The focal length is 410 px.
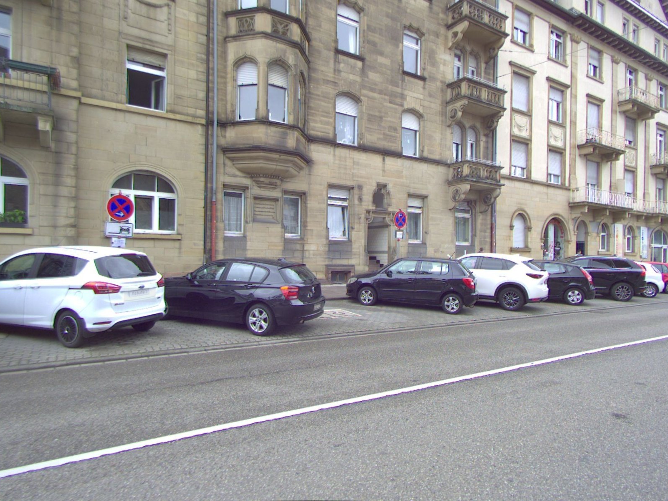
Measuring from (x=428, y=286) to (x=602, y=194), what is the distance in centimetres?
2311

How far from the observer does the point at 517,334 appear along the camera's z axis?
848 cm

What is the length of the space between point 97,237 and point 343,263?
29.1 ft

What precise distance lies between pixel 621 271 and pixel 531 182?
8.49m

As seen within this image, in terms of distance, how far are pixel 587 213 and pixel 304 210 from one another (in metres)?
20.9

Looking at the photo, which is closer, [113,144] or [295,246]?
[113,144]

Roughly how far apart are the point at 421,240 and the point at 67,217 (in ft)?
46.2

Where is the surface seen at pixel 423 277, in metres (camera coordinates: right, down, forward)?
(2.55, 0.74, 11.85)

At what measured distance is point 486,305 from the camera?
1299 cm

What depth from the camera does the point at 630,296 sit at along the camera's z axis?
17105mm

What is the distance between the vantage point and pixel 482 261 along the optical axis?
13.4 metres

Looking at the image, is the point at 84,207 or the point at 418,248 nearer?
the point at 84,207

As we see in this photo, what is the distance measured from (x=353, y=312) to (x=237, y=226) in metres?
6.06

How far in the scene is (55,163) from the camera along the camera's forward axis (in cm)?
1091

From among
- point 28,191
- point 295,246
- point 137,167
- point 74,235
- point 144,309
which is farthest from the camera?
point 295,246

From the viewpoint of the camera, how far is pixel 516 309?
12633 mm

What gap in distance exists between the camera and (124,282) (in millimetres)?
6718

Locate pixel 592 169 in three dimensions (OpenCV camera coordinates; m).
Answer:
(17.12, -5.15, 28.04)

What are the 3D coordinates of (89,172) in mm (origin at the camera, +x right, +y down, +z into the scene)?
(-7108, -2176, 11699)

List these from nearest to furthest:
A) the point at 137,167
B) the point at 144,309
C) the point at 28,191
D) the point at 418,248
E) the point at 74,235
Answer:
1. the point at 144,309
2. the point at 28,191
3. the point at 74,235
4. the point at 137,167
5. the point at 418,248

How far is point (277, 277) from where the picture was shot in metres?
7.85

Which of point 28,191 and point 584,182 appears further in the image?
point 584,182

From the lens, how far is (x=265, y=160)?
45.7 ft
